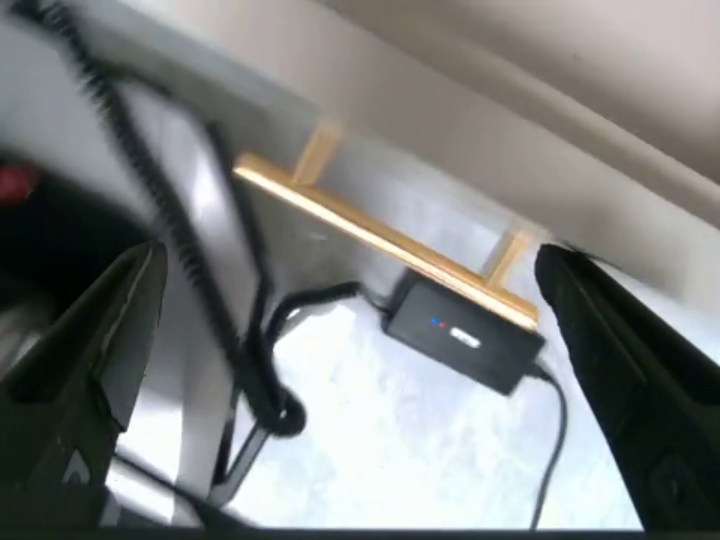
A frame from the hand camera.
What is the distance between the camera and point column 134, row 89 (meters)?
0.384 m.
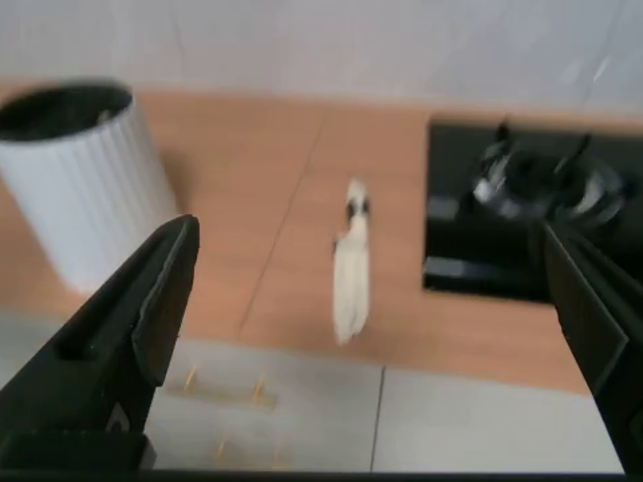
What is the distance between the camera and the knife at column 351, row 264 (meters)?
0.532 m.
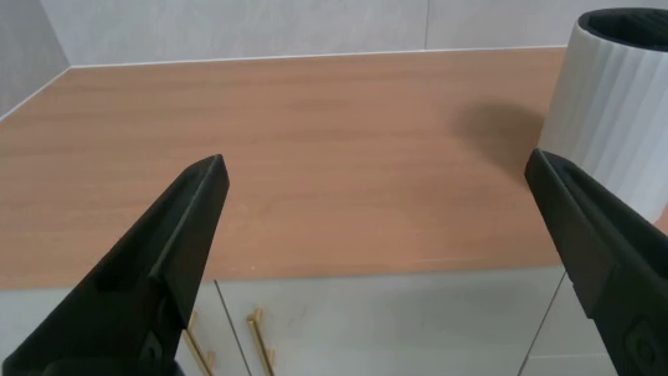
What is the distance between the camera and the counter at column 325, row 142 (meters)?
0.614 m.
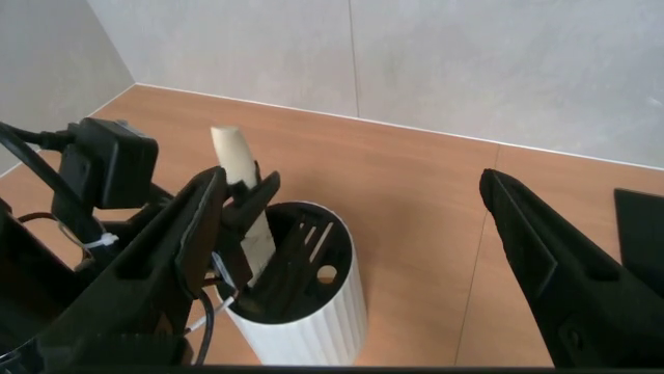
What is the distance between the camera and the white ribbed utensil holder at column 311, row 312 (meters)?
0.317 m.
